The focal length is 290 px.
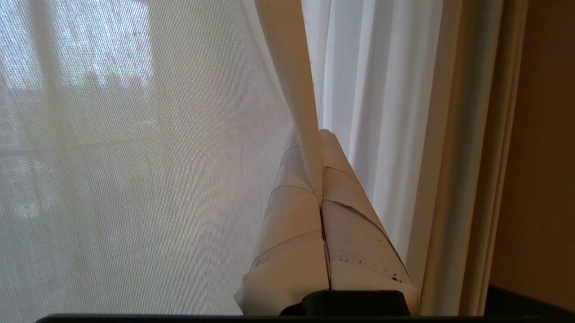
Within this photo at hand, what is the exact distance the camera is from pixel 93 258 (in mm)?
481

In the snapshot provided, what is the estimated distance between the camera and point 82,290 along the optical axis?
1.584 feet

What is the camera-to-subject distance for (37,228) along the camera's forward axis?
0.436 metres

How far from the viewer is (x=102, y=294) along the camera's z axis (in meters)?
0.496

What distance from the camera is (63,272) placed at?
0.467 meters

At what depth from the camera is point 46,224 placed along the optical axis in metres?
0.441

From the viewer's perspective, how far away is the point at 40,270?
1.466ft

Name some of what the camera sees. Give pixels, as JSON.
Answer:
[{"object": "opaque beige drape", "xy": [467, 157]}]

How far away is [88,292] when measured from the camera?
19.18 inches
